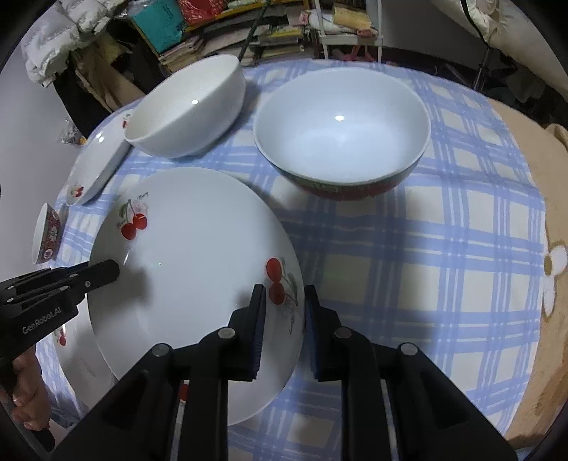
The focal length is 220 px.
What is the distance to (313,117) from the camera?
0.155m

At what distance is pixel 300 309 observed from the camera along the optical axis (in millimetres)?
109

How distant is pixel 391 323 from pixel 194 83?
300 mm

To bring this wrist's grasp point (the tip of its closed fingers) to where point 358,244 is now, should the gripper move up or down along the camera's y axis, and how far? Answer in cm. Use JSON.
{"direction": "up", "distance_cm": 3.1}

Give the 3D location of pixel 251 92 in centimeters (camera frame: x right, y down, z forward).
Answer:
(-3.6, -16.4, 21.1)

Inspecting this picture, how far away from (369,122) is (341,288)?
12.9 centimetres

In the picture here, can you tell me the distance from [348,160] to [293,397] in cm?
17.5

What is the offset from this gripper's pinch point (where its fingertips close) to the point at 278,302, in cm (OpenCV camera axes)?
(-0.4, 0.2, -0.6)

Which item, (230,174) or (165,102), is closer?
(230,174)

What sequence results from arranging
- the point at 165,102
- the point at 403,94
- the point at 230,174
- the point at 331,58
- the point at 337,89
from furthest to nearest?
the point at 331,58
the point at 165,102
the point at 230,174
the point at 337,89
the point at 403,94

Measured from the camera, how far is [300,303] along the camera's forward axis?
110 millimetres

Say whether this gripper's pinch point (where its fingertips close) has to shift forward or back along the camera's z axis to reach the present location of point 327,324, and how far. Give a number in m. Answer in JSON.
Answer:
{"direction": "back", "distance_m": 0.044}

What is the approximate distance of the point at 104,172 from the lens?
205 mm

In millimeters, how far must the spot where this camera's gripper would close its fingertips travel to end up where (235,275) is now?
37

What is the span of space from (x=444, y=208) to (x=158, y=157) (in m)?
0.284

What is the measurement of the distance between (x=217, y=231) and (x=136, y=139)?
11.0 cm

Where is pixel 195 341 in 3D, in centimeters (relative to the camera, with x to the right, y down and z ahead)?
(-6.4, 7.8, 13.8)

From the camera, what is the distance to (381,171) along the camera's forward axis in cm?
14.5

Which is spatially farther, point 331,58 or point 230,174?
point 331,58

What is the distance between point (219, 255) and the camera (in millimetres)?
149

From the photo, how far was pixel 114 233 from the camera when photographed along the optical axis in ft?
0.491

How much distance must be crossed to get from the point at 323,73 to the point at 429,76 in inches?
7.24

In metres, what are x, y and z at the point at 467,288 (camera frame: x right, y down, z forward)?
(0.123, 0.036, 0.105)

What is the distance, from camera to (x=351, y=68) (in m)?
0.124

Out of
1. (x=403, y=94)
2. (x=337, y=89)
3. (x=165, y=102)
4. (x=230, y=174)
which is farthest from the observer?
(x=165, y=102)

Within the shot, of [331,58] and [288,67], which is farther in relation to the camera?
[331,58]

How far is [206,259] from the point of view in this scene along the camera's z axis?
0.151 metres
